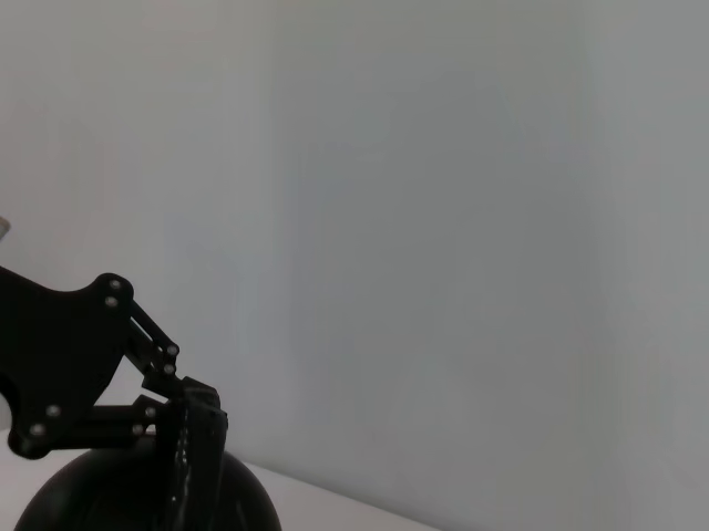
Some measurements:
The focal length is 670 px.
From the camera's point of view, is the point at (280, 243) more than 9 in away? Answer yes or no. yes
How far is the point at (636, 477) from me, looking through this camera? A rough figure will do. ~40 cm
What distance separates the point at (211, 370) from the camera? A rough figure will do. ~65 cm
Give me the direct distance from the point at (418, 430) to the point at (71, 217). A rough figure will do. ~48 cm
